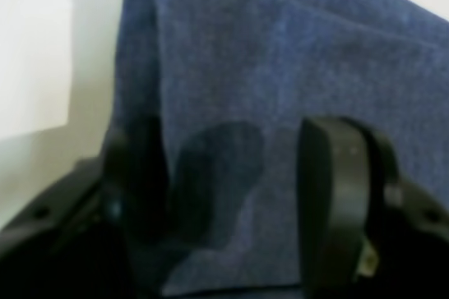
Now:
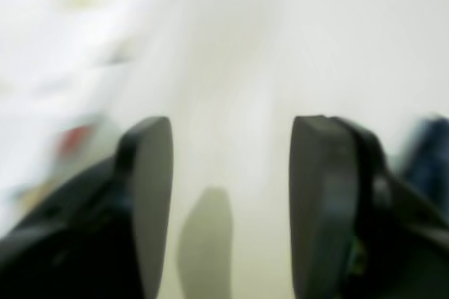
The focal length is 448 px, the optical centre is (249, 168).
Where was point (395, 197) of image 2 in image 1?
on the gripper
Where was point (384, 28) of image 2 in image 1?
out of view
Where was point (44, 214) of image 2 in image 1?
on the gripper
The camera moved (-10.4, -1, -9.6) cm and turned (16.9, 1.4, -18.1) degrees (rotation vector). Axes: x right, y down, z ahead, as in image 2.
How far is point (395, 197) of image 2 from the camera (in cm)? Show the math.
Same point in image 1: it moves with the camera, so can't triangulate
Depth ~ 8.9 cm
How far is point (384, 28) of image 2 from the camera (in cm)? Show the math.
Same point in image 1: out of view, so can't triangulate
Depth ~ 21.8 cm
